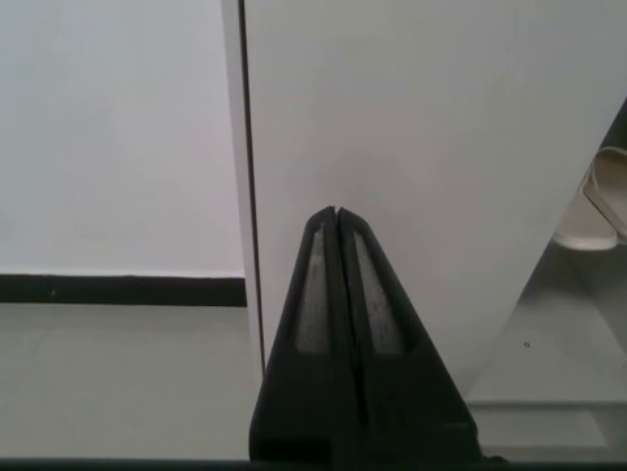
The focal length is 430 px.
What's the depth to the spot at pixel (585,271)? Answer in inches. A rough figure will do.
Approximately 29 in.

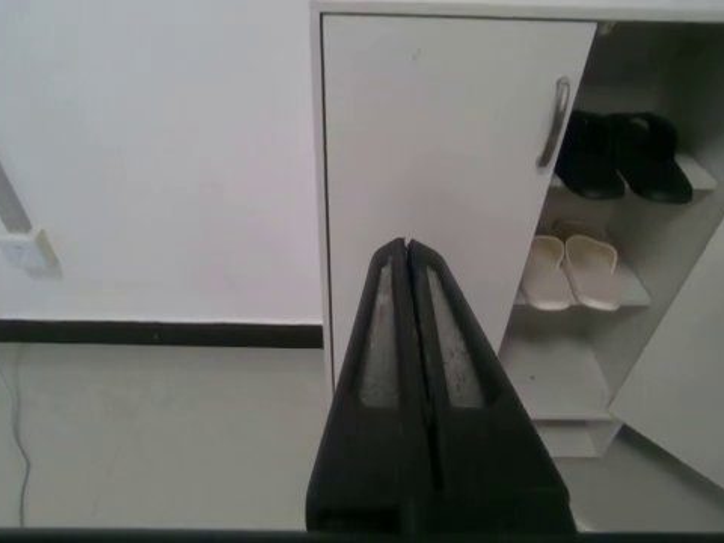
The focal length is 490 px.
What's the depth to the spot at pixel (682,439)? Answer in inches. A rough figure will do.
Approximately 33 in.

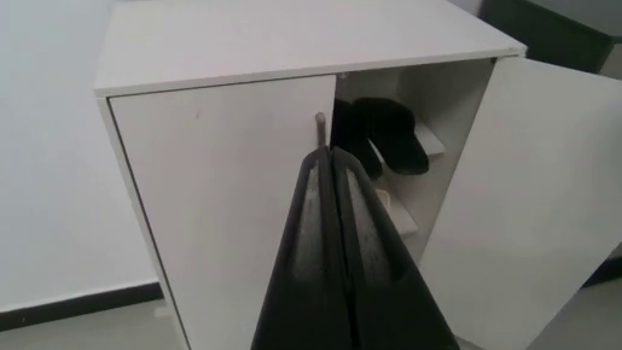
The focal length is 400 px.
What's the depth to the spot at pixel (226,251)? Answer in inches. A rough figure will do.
Approximately 25 in.

